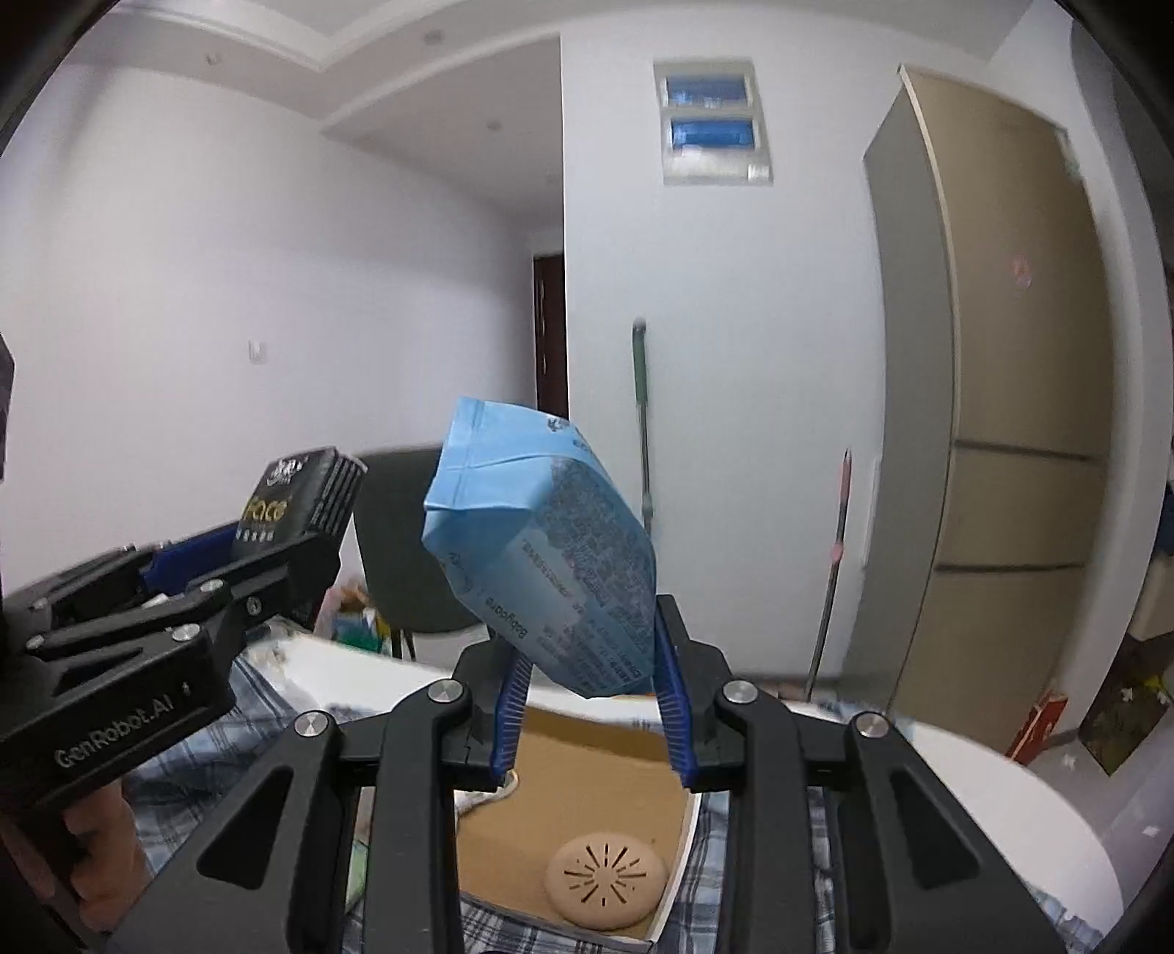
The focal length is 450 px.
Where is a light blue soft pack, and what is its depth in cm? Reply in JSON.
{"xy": [544, 544], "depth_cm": 7.9}
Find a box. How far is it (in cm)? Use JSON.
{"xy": [588, 771], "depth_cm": 33.4}
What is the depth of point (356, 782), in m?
0.06
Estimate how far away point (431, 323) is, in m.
2.61
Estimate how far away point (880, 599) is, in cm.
102.9
